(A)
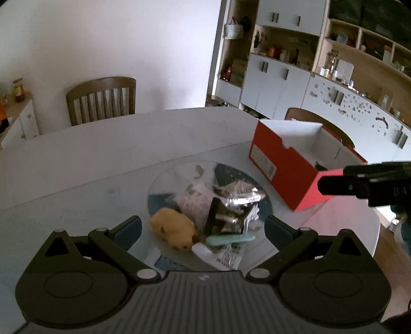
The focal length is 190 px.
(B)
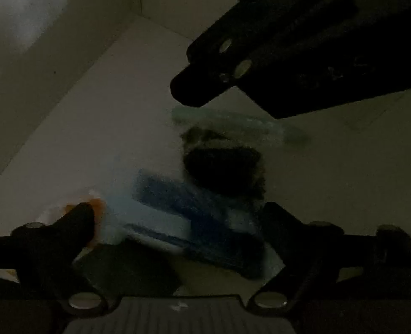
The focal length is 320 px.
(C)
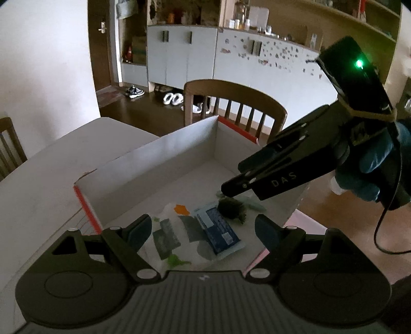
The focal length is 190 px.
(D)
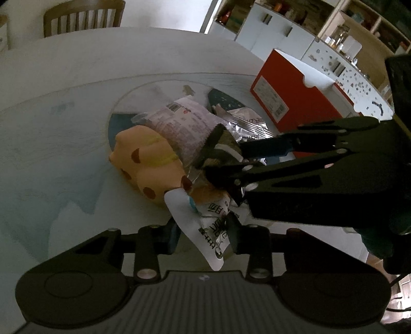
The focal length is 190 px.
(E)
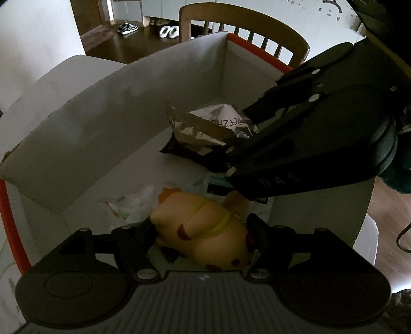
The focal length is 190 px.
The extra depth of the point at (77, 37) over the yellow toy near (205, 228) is 24.8 inches.
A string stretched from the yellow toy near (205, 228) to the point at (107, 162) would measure 5.7 inches.
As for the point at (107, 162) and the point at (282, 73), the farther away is the point at (107, 162).
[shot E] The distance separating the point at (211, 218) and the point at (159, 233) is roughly 1.6 inches.
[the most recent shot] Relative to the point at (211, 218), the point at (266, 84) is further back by 2.8 inches.
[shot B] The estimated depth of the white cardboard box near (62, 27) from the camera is 6.4 inches.
